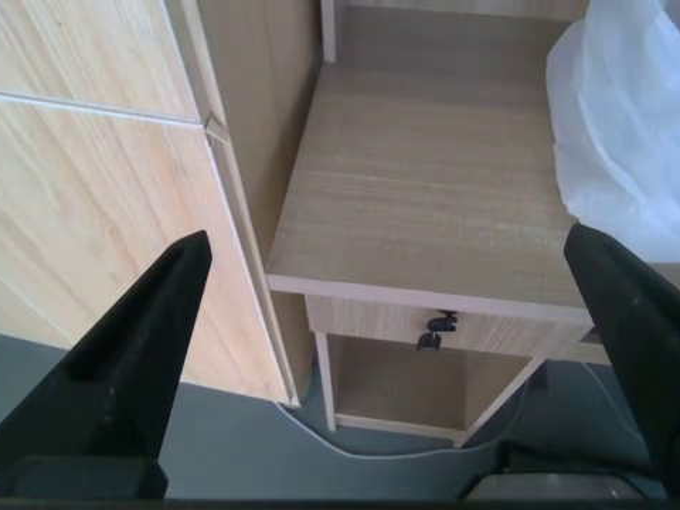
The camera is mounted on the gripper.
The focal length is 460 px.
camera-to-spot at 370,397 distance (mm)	923
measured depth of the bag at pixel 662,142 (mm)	382
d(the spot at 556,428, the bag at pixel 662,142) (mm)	795
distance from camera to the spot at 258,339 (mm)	690
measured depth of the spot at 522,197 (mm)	462
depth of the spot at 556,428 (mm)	994
